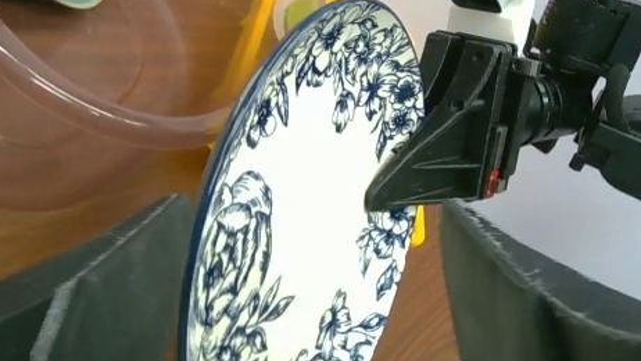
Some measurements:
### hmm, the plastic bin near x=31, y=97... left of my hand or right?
left

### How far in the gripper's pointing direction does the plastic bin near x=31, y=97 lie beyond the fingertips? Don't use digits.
seventy-four millimetres

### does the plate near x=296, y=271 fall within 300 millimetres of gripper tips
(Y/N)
Y

